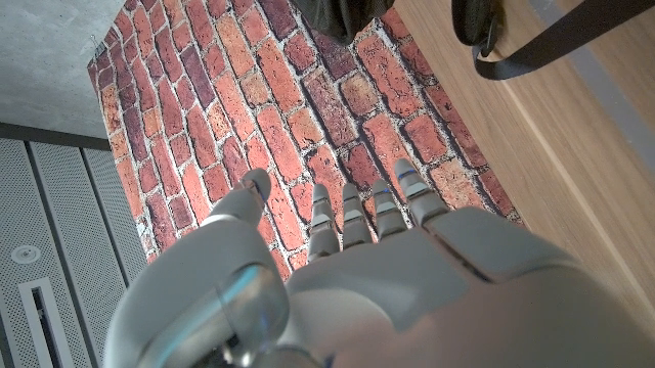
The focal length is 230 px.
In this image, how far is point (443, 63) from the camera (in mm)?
403

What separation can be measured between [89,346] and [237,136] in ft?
3.684

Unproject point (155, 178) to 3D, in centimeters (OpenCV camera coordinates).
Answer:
(-48.1, -3.0, 65.4)

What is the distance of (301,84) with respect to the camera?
20.74 inches

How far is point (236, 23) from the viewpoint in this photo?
605 millimetres

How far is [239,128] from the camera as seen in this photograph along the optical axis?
0.581 meters

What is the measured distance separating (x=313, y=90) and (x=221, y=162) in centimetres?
29.4

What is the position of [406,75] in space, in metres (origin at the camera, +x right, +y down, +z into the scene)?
(0.173, -0.217, 0.469)

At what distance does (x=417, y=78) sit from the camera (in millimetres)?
462

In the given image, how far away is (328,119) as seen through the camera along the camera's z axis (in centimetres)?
50.3

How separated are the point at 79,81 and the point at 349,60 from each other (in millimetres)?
1306

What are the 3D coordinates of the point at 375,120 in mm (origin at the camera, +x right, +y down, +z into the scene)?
(110, -135, 478)

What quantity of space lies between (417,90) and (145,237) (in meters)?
0.765

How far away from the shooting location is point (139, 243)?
1260mm

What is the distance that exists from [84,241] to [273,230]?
3.847ft

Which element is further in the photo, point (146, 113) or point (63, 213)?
point (63, 213)

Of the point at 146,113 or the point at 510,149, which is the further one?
the point at 146,113

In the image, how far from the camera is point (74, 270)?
3.350ft

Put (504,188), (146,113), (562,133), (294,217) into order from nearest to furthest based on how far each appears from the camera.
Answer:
1. (562,133)
2. (504,188)
3. (294,217)
4. (146,113)

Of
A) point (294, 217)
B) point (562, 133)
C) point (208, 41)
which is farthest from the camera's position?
point (208, 41)

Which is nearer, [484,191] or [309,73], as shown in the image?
[484,191]

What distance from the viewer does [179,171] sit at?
2.081 feet

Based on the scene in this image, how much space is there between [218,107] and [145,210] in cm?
34.1
